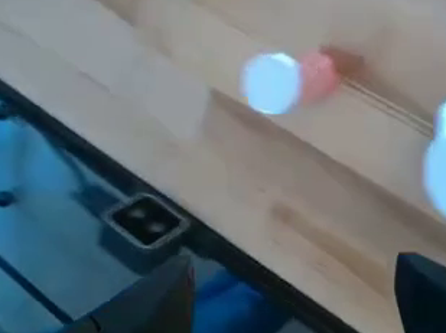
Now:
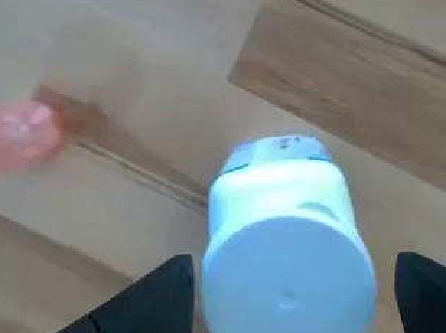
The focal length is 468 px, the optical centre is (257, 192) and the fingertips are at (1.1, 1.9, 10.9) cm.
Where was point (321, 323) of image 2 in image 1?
out of view
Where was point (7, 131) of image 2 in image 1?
[309, 74]
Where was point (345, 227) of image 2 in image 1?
out of view
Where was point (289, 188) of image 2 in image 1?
out of view
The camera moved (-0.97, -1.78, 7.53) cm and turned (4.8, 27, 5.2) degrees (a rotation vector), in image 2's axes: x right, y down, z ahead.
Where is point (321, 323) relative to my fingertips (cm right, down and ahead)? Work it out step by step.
In image 1: out of view, so can't triangulate
Estimated depth ≈ 10.0 cm
Right of the camera = (x − centre x) × depth ÷ focal length = (321 − 257) × 10.0 ÷ 468 = 1.4 cm
Down from the camera = (y − centre y) × depth ÷ focal length = (323 − 192) × 10.0 ÷ 468 = 2.8 cm
Offset = (right, down, depth) − fingertips = (1.4, 2.8, 10.0) − (1.1, 1.9, 10.9) = (0.3, 0.9, -0.9) cm
Would the fingertips close on that exact spot? yes
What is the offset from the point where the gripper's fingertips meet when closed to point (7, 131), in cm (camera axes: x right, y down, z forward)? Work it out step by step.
In image 1: (309, 74)
Lens distortion: small
With the camera's turn undone = (309, 74) rotated by (-4.8, -27, -5.2) degrees = (72, 115)
Shift in x = 72 − 7 = 65 px
Pixels from centre = 72 − 257 = -185 px
Depth = (focal length × move right − pixels from centre × move ahead) ÷ shift = (468 × (-0.97) − (-185) × 7.53) ÷ 65 = (-453.96 − (-1393.05)) ÷ 65 = 939.09 ÷ 65 = 14.4 cm
Right of the camera = (x − centre x) × depth ÷ focal length = (7 − 257) × 14.4 ÷ 468 = -7.7 cm
Down from the camera = (y − centre y) × depth ÷ focal length = (131 − 192) × 14.4 ÷ 468 = -1.9 cm
Offset = (right, down, depth) − fingertips = (-7.7, -1.9, 14.4) − (1.1, 1.9, 10.9) = (-8.8, -3.8, 3.5) cm
Would the fingertips close on that exact spot? no
